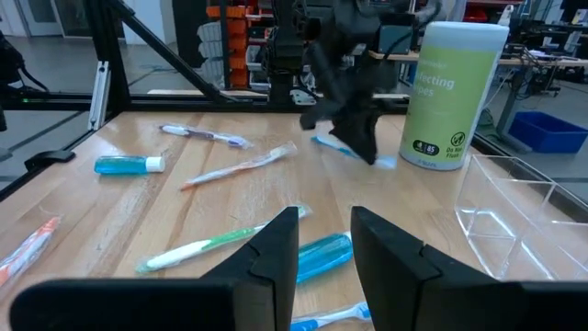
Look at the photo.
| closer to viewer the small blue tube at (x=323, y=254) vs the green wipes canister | small blue tube |
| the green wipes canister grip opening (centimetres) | 10.1 |
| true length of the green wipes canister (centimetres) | 21.0 |
